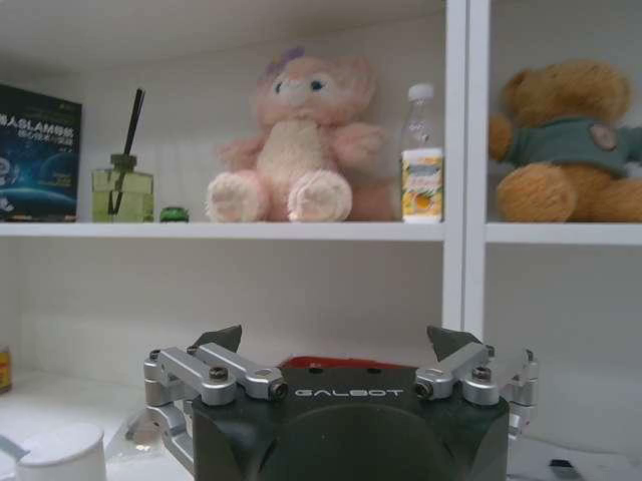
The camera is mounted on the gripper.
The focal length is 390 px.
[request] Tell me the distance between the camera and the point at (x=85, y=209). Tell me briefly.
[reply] That's 85.4 cm.
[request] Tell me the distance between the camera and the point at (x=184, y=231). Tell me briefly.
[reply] That's 48.8 cm.
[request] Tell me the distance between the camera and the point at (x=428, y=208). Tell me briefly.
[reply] That's 42.3 cm.
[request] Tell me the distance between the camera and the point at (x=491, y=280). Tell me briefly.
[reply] That's 60.2 cm.
